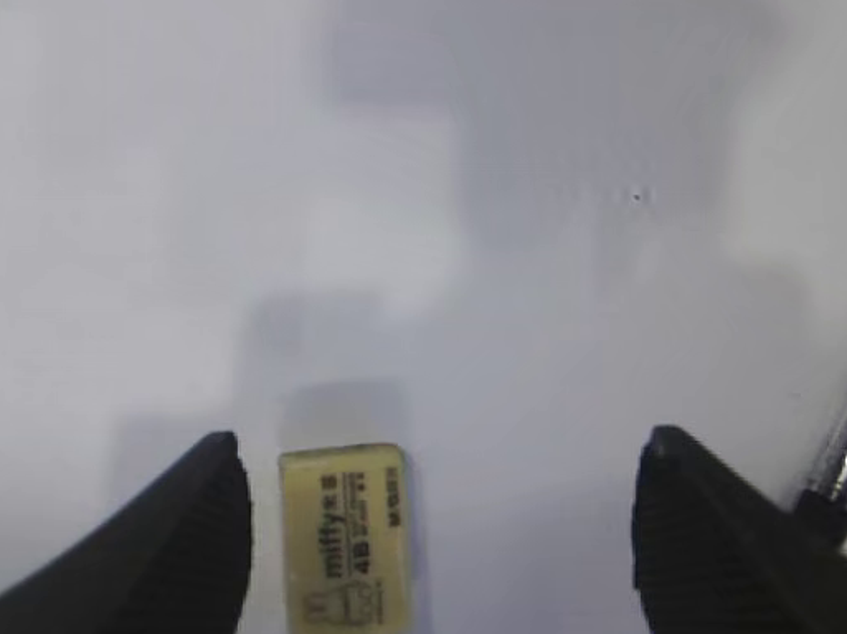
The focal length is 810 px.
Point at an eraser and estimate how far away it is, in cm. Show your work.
Pixel: (345, 540)
Opposite edges: (284, 549), (411, 542)
Apparent span = sqrt((411 - 284)**2 + (549 - 542)**2) = 127 px
Real span ~ 2.2 cm
Distance = focal length * real span / apparent span = 810 * 2.2 / 127 = 14.0 cm
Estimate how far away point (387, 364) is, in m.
0.159
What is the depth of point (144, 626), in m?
0.081
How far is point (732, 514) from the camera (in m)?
0.090
